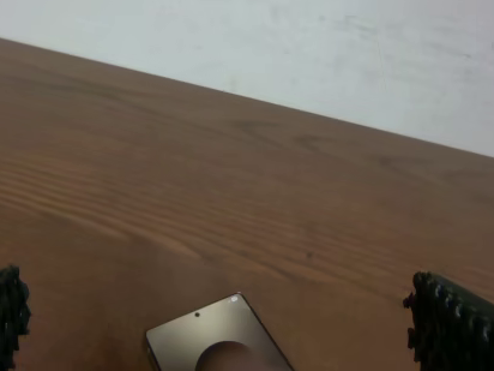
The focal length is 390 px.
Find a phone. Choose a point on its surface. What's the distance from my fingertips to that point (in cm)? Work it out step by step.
Where the fingertips would meet: pixel (222, 293), depth ≈ 9.5 cm
Phone: pixel (216, 339), depth ≈ 25.4 cm
Ahead = object depth - fingertip depth = 25.4 - 9.5 = 15.9 cm
Right of the fingertips ≈ -0.6 cm
Down from the fingertips ≈ 8.7 cm
Distance = √(ahead² + right² + down²) = √(15.9² + (-0.6)² + 8.7²) = 18.1 cm
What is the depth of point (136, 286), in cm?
28.8
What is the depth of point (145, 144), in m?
0.450
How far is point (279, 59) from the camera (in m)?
0.588
